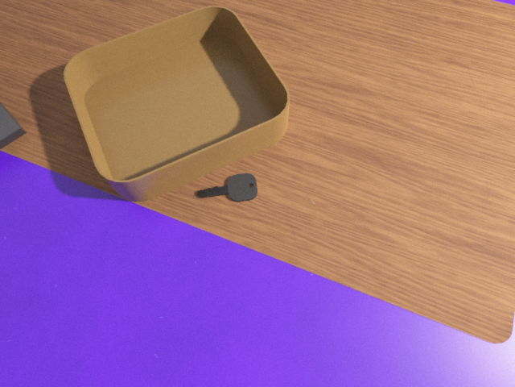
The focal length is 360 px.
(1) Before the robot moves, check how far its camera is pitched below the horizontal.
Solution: 66°.
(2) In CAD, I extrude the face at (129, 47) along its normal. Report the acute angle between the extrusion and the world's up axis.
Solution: 90°.
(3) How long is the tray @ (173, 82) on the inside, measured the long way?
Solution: 16 cm.
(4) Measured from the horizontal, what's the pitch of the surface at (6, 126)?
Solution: 29°.
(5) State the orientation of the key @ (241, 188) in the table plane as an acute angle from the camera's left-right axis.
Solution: 8°.
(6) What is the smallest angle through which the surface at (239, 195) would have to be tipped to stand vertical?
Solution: 89°.
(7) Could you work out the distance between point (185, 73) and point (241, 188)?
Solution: 14 cm.
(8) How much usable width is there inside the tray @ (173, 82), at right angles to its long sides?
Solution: 14 cm.
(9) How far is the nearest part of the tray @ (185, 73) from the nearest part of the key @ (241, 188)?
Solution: 1 cm.
